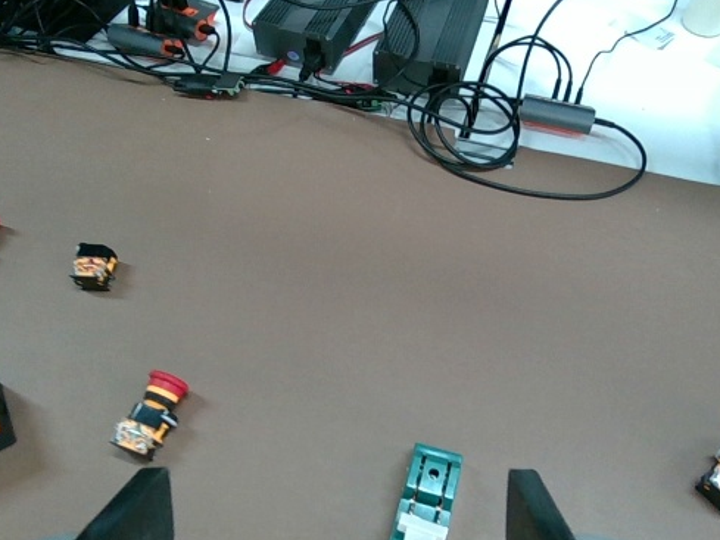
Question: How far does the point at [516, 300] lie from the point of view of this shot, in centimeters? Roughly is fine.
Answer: Approx. 60 centimeters

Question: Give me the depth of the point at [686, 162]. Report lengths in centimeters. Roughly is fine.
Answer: Approx. 72 centimeters

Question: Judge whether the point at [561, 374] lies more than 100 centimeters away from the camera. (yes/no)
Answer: No

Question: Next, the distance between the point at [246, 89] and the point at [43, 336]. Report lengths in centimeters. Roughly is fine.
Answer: Approx. 42 centimeters

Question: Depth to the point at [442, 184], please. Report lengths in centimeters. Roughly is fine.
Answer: Approx. 70 centimeters

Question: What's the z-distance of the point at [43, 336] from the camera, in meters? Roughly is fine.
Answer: Approx. 0.60 meters

